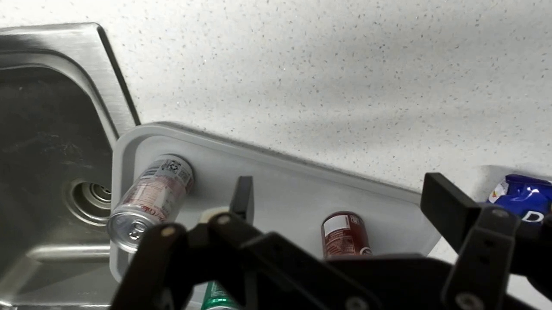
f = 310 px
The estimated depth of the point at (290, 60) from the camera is 0.32 m.
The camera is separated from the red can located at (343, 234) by 0.37 m.
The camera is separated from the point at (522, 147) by 0.35 m.
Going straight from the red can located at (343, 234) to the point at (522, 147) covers 0.22 m.
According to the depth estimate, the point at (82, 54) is 0.33 m from the camera.
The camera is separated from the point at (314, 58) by 0.32 m.
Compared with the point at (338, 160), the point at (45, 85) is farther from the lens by 0.11 m.
